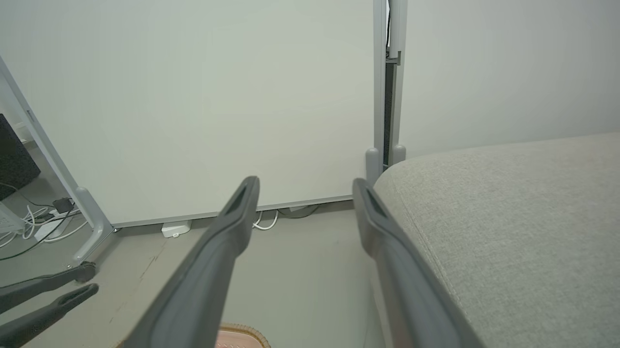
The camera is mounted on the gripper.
viewer distance to pixel (296, 320) - 22 inches
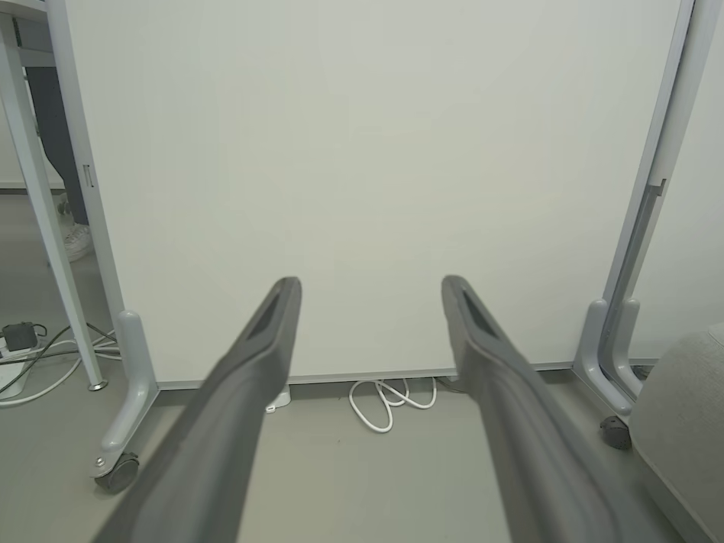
viewer distance to pixel (404, 334) - 31 inches
